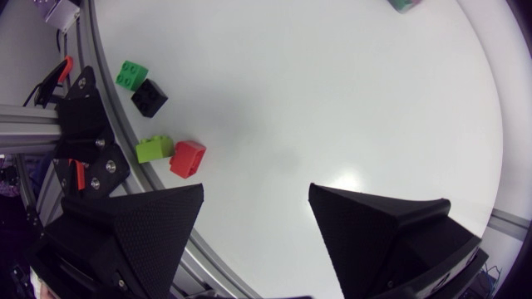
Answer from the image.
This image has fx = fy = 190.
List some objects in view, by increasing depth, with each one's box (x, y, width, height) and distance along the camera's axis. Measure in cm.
1. red toy block: [170, 140, 36, 39]; 16.7 cm
2. green toy block: [135, 135, 40, 29]; 16.8 cm
3. black toy block: [131, 79, 37, 39]; 17.7 cm
4. green toy block: [116, 61, 32, 30]; 17.8 cm

